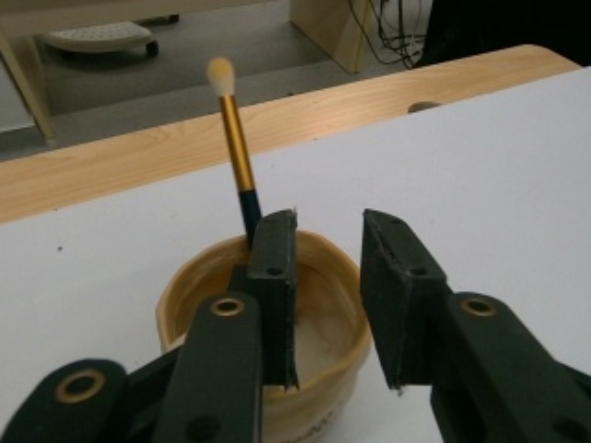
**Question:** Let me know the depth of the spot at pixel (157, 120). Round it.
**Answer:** 134 centimeters.

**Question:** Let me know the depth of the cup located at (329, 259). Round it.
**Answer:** 16 centimeters.

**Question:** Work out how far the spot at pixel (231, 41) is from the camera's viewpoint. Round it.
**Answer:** 174 centimeters.

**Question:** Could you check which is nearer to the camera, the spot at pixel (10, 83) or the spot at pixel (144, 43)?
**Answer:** The spot at pixel (10, 83).

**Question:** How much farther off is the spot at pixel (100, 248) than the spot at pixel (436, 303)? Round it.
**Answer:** 17 centimeters.

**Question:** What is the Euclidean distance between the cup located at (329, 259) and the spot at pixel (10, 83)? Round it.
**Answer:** 129 centimeters.

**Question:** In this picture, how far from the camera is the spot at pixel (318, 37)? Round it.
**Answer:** 174 centimeters.

